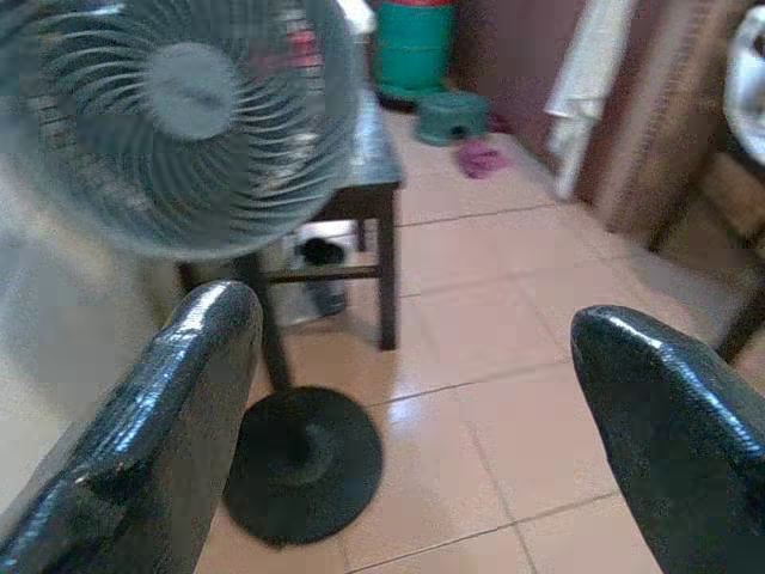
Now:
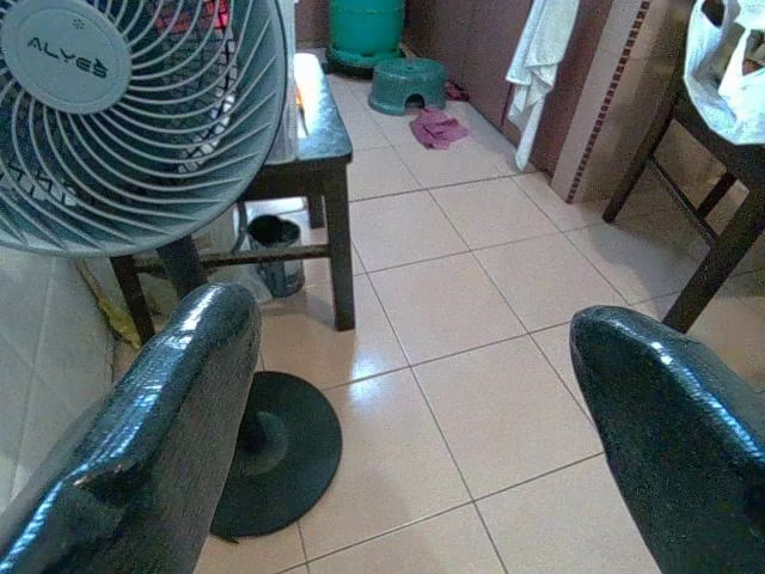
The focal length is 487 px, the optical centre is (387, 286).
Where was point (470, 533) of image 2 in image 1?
[510, 556]
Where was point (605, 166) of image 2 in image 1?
[648, 196]
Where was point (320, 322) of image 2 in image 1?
[365, 341]
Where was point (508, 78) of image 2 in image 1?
[549, 111]
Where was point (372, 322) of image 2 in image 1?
[415, 342]
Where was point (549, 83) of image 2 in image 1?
[591, 115]
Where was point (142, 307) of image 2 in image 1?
hidden
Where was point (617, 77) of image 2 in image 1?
[660, 110]
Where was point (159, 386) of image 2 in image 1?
on the gripper
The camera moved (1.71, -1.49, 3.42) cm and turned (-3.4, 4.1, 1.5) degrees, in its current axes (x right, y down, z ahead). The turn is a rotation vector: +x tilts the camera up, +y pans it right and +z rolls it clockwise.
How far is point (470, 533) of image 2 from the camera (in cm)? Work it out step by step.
Same point in image 1: (510, 556)
Lens distortion: small
Without the rotation = (510, 556) rotated by (3.4, -4.1, -1.5) degrees = (477, 513)
Disparity in y = 513 - 533 = -20 px
Pixels from centre = 513 - 286 = 227 px
Depth = (focal length * move down - pixels from centre * move ahead) / disparity = (487 * (-1.49) - 227 * 3.42) / (-20) = (-725.63 - 776.34) / (-20) = -1501.97 / (-20) = 75.1 cm
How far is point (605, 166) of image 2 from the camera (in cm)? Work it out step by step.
Same point in image 1: (648, 196)
Lens distortion: small
Without the rotation = (648, 196) rotated by (3.4, -4.1, -1.5) degrees = (605, 163)
Disparity in y = 163 - 166 = -3 px, too small to triangulate
Depth: about 121.7 cm
